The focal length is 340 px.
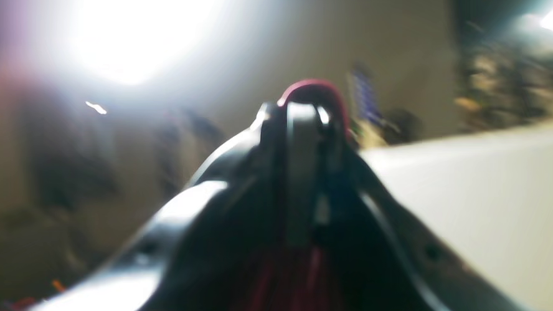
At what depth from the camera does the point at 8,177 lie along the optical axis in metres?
2.988

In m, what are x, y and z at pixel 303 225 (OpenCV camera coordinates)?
(0.008, 0.021, 0.102)

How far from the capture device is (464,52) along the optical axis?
2210mm

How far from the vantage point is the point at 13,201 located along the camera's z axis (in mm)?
3019

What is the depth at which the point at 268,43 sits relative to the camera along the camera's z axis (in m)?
2.380

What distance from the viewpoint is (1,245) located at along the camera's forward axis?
156.2 cm

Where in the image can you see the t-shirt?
[314, 88]

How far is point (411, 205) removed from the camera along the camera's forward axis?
557 millimetres

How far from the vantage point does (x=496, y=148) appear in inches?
20.48

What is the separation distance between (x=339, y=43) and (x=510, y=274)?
2.014m

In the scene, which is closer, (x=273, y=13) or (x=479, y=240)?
(x=479, y=240)

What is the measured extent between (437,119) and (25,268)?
2521 mm

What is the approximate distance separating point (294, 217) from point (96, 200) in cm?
329.7

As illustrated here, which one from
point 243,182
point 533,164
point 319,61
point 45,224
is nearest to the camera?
point 243,182

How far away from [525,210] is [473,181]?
0.310ft

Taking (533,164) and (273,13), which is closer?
(533,164)

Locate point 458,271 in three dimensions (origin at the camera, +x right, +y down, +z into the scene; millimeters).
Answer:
(33, 21, 60)

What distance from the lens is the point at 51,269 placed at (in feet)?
5.622
